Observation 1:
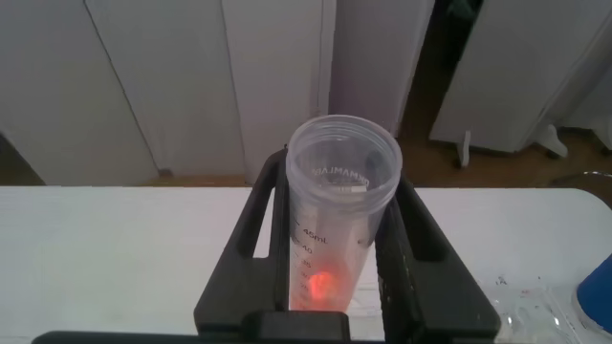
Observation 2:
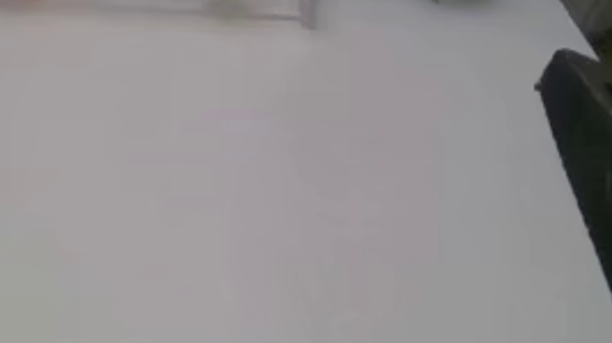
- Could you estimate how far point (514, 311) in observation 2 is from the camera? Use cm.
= 37.5
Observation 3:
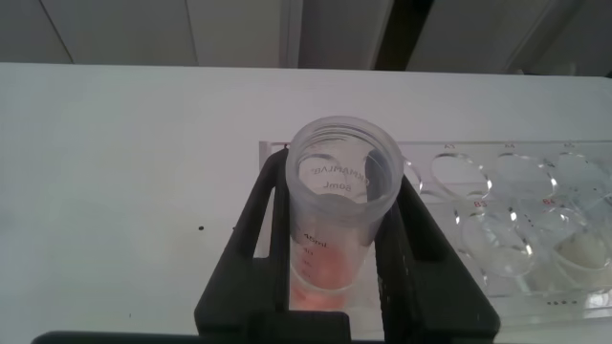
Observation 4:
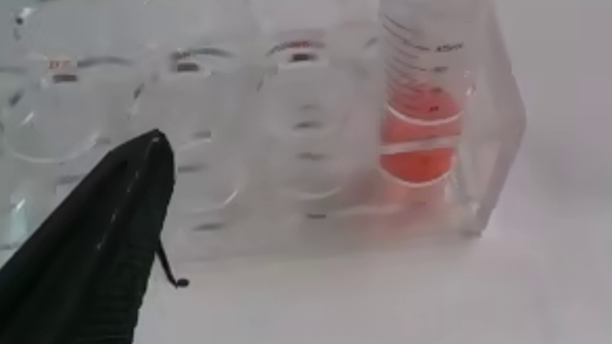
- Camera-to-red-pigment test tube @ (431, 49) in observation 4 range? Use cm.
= 18.0
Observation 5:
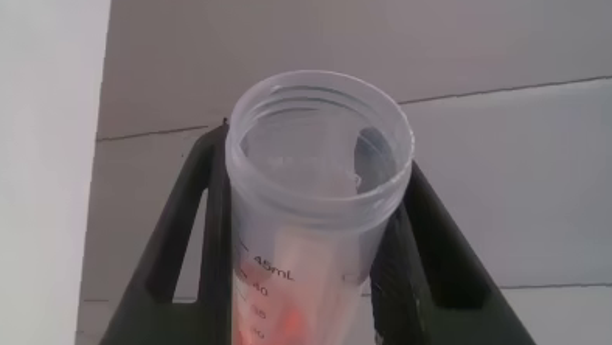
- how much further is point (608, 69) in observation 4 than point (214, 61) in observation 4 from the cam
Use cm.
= 7.1
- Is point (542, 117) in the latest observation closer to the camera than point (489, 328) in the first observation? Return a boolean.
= False
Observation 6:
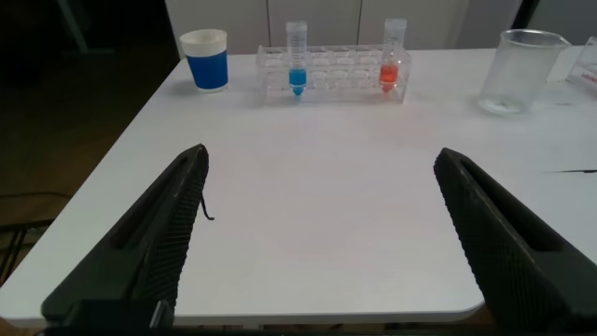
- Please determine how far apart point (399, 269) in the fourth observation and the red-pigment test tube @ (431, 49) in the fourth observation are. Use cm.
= 9.5
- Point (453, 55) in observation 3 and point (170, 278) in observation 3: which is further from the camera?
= point (453, 55) in observation 3
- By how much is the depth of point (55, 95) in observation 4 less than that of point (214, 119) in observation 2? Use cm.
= 22.8
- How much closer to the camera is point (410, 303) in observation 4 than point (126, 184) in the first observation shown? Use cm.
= 112.0
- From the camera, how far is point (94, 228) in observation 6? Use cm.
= 31.6
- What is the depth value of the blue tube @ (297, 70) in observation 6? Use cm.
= 47.1
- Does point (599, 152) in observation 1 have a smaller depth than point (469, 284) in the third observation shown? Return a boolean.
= False
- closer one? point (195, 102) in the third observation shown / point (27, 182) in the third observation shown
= point (27, 182) in the third observation shown
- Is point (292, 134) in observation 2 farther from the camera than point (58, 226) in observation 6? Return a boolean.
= True
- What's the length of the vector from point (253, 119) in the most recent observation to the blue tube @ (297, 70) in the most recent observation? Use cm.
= 10.4
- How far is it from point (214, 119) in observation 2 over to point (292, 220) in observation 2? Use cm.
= 8.7
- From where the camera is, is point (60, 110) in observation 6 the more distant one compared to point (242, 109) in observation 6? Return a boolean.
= True
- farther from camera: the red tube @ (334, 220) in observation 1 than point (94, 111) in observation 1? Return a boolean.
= False
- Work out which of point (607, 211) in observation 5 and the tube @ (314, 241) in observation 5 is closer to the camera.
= tube @ (314, 241) in observation 5
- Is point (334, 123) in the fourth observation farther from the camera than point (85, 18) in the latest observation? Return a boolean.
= False
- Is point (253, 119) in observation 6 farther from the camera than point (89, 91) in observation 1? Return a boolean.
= False
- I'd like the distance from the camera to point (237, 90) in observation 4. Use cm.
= 21.2
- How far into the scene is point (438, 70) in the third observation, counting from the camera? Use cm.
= 136.2
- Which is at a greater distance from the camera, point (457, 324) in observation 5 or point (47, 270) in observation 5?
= point (47, 270) in observation 5
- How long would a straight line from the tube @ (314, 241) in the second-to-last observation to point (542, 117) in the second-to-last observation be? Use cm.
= 108.1
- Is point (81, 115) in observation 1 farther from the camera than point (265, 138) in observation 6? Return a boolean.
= True
